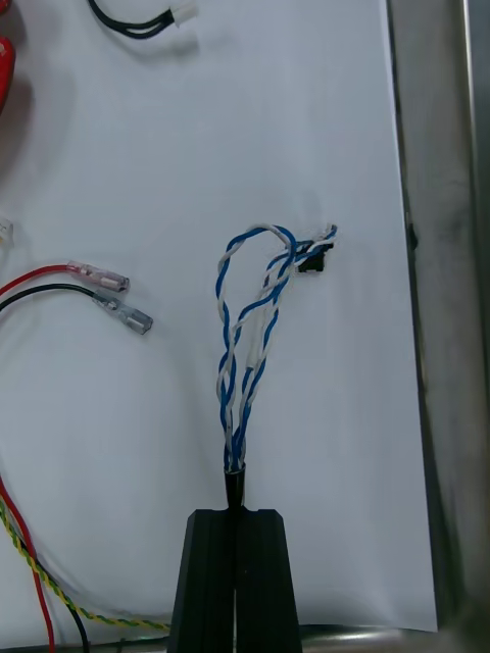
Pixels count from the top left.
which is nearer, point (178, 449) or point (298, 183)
point (298, 183)

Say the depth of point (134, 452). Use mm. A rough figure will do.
around 158 mm

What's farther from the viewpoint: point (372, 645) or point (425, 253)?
point (372, 645)

